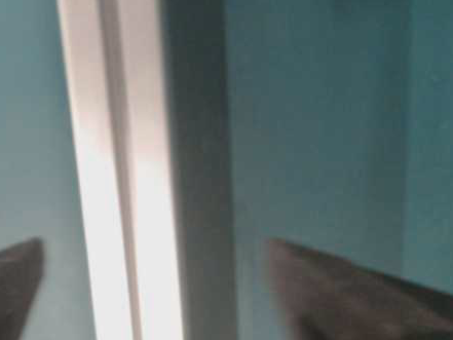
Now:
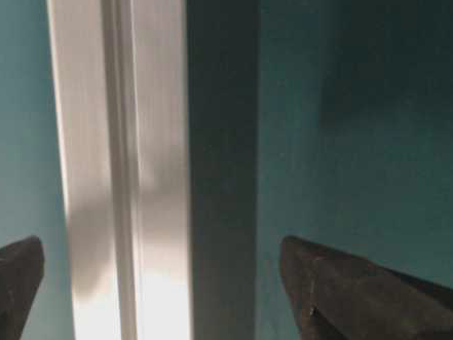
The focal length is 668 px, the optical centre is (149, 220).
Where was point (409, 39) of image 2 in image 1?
[346, 20]
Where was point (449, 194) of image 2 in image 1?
[387, 144]
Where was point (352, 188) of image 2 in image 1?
[309, 142]
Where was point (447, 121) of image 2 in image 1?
[381, 84]
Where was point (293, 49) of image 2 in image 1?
[255, 31]
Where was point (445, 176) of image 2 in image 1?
[382, 129]
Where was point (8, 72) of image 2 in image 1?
[31, 57]
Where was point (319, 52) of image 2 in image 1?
[276, 33]
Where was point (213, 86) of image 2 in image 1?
[193, 63]
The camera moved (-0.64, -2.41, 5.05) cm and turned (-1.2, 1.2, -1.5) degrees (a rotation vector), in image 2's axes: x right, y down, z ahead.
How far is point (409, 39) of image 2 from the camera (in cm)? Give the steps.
Same point in image 1: (346, 20)
Lens distortion: small
With the camera's turn undone = (346, 20) rotated by (1.2, -1.2, 1.5) degrees = (337, 11)
Parallax in x = 337 - 409 = -72 px
Pixels from centre = 337 - 149 = 188 px
Depth = (focal length * move right - pixels from centre * move ahead) / parallax = (668 * (-0.64) - 188 * 5.05) / (-72) = (-427.52 - 949.4) / (-72) = -1376.92 / (-72) = 19.1 cm
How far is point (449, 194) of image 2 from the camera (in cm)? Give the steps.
Same point in image 1: (387, 144)
Lens distortion: small
With the camera's turn undone = (387, 144) rotated by (1.2, -1.2, 1.5) degrees = (374, 136)
Parallax in x = 374 - 449 = -75 px
Pixels from centre = 374 - 149 = 225 px
Depth = (focal length * move right - pixels from centre * move ahead) / parallax = (668 * (-0.64) - 225 * 5.05) / (-75) = (-427.52 - 1136.25) / (-75) = -1563.77 / (-75) = 20.9 cm
